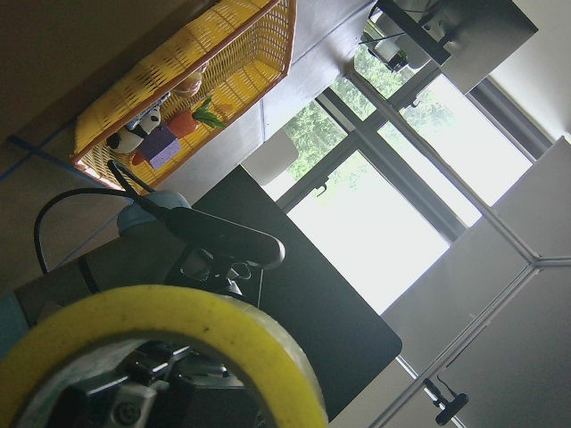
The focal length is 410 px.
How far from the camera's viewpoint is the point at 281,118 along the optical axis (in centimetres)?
133.1

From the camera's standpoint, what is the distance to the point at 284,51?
769 mm

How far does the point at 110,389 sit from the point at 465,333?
1.37m

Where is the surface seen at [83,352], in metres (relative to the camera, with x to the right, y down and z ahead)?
(-0.075, 0.051, 0.154)

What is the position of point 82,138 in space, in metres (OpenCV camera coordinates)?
(-0.265, -0.102, 0.541)

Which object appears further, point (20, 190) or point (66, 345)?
point (20, 190)

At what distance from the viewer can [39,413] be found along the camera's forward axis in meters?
0.15

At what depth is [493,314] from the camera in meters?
1.34

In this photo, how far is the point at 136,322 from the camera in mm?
155

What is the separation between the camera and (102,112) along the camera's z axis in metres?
0.55

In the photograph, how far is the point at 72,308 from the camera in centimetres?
15.8

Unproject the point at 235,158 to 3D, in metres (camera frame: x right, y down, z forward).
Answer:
(-0.159, -0.186, 1.324)

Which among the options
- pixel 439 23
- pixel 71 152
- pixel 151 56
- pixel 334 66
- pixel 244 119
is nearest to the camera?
pixel 151 56

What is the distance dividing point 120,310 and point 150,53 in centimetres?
51.4

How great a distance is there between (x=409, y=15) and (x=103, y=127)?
3.357 ft

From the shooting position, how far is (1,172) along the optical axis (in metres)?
0.55

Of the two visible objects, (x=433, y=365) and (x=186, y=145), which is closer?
(x=186, y=145)

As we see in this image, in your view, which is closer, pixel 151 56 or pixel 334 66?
pixel 151 56

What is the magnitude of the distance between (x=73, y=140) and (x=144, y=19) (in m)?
0.21

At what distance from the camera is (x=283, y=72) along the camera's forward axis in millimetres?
844

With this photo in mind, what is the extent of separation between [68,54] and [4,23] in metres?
0.09

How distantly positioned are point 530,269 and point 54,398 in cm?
149.0

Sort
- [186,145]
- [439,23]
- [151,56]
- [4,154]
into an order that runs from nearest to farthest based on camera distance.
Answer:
1. [4,154]
2. [151,56]
3. [186,145]
4. [439,23]
